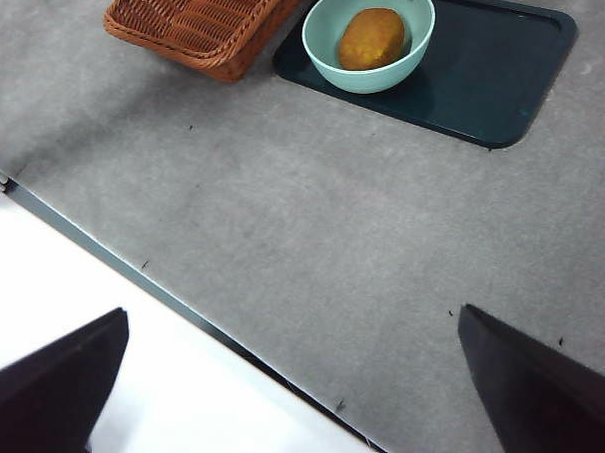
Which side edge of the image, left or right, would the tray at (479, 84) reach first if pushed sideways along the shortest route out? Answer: right
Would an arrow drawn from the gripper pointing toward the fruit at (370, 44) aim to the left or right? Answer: right
